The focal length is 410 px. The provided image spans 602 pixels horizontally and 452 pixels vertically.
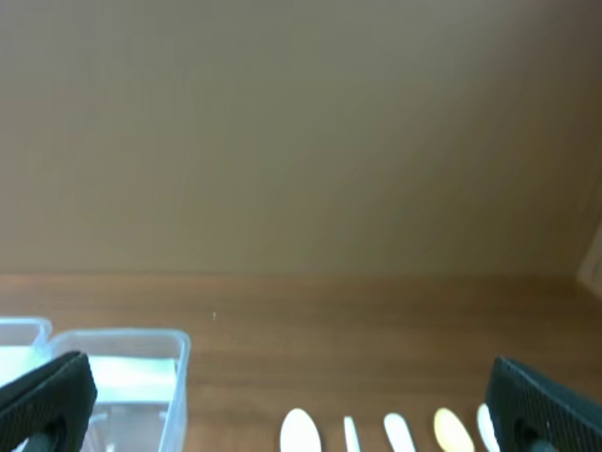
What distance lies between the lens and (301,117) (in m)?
0.556

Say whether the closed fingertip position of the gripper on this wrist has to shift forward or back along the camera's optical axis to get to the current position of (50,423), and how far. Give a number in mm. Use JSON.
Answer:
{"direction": "back", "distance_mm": 17}

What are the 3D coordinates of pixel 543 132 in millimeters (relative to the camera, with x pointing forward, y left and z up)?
(597, -353, 136)

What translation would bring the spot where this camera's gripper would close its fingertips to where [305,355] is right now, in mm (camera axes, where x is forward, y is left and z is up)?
(408, -8, -126)

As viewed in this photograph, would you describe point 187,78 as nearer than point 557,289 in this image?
Yes

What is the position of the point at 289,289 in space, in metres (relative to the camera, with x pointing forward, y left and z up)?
(0.630, 0.019, -0.098)

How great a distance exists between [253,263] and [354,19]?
0.379 meters

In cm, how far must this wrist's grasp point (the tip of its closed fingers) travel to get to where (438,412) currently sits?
40.4

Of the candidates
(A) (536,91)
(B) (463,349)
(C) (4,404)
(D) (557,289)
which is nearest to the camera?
(C) (4,404)

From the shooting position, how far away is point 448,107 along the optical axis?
0.568 metres

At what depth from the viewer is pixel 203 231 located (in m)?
0.623

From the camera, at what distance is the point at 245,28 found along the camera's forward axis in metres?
0.500

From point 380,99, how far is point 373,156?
79mm

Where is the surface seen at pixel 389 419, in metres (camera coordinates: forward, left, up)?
(0.425, -0.092, -0.202)

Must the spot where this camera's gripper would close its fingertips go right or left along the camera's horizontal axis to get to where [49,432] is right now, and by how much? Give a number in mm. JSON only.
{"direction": "left", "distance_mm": 48}

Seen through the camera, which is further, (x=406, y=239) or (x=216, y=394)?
(x=406, y=239)

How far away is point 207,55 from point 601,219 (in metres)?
0.662

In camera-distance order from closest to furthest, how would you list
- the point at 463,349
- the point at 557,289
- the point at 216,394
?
the point at 216,394 → the point at 463,349 → the point at 557,289

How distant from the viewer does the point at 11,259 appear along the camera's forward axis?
0.615m

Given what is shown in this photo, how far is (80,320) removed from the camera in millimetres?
534

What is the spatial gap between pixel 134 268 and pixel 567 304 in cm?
67.9

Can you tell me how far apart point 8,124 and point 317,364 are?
511 mm

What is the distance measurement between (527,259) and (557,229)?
0.067m

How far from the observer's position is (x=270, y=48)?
51.3 cm

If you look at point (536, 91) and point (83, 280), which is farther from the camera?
point (83, 280)

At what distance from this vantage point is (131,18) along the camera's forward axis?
48.4 cm

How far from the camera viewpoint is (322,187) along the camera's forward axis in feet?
1.991
